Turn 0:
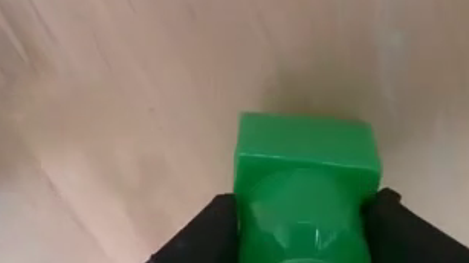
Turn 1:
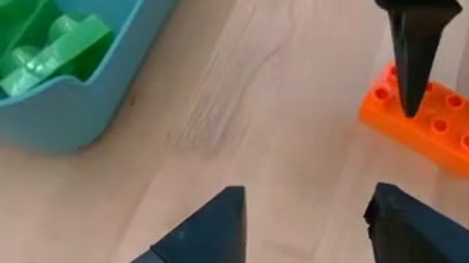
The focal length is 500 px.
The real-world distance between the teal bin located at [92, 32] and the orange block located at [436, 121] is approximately 184 millimetres.
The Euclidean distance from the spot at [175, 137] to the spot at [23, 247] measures 94 millimetres.
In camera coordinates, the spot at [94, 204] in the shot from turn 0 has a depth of 161 millimetres.
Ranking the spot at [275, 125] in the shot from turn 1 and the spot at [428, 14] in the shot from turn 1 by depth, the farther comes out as the spot at [275, 125] in the shot from turn 1.
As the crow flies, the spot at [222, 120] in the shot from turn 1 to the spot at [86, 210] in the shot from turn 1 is 85 millimetres.
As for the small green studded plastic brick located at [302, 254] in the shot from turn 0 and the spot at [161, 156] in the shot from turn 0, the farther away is the spot at [161, 156] in the shot from turn 0.
